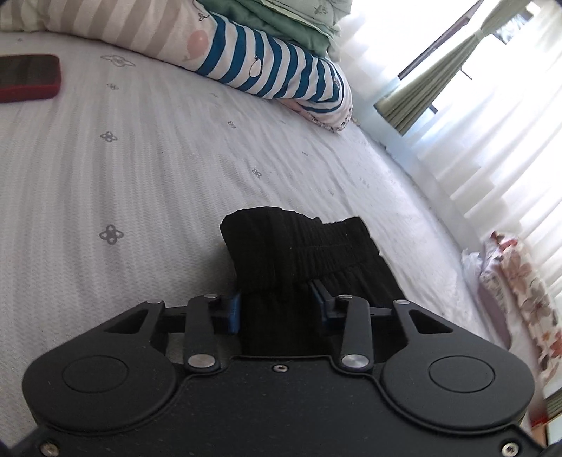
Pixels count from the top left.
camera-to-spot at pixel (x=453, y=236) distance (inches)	49.1
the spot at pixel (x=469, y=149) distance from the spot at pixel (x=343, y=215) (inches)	51.5
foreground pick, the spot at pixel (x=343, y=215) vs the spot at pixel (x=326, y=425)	spot at pixel (x=326, y=425)
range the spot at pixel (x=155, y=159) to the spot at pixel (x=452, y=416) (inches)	8.6
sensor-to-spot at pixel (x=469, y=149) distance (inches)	45.3
